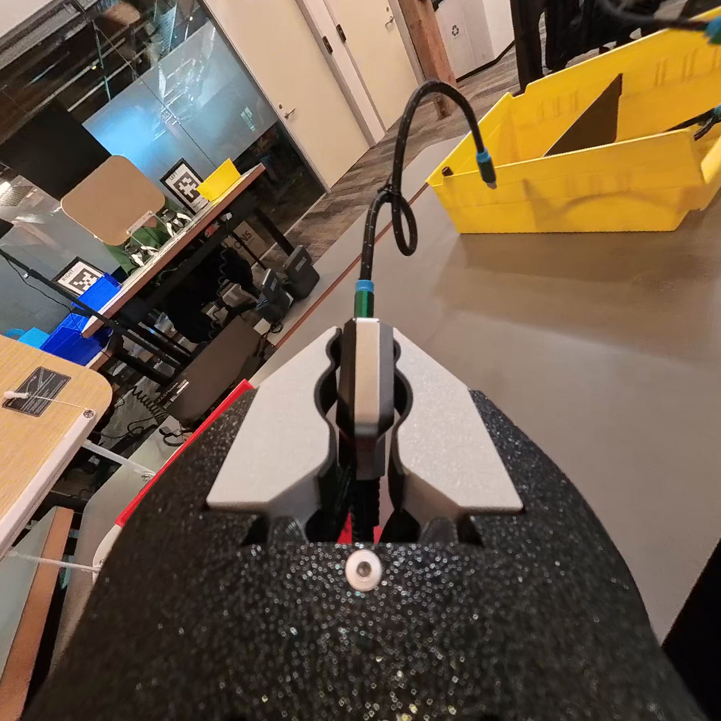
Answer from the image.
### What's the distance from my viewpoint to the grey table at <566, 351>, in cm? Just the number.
28.6

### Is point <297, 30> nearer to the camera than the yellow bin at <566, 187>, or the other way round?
yellow bin at <566, 187>

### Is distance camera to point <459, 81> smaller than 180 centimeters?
no

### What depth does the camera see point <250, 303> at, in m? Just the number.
2.609

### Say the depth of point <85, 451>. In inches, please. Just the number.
79.3

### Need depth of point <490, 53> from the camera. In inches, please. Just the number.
132.4

